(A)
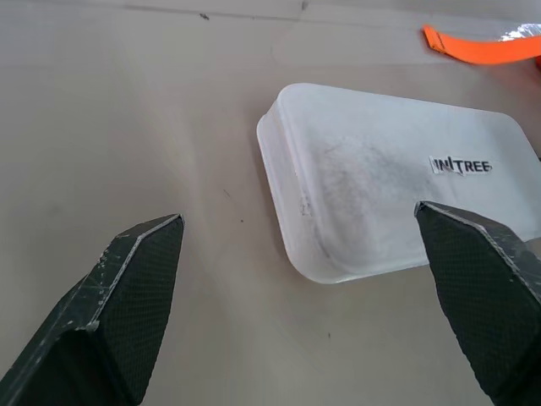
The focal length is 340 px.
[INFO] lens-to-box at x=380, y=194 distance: 0.139 meters
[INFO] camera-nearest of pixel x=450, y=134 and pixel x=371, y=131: pixel x=371, y=131
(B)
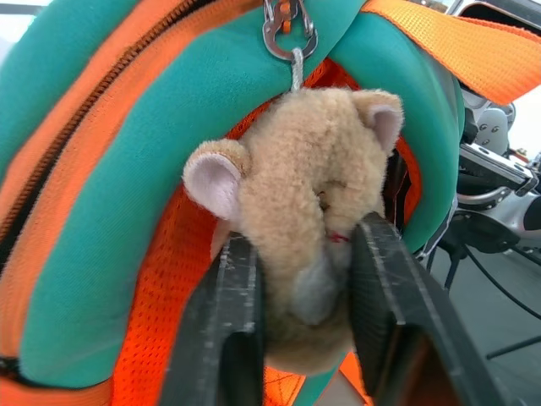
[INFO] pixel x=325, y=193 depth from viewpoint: 0.078 meters
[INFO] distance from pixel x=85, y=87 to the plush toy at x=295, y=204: 0.057 meters
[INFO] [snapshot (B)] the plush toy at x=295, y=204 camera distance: 0.074 meters
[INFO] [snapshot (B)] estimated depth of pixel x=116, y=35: 0.079 meters
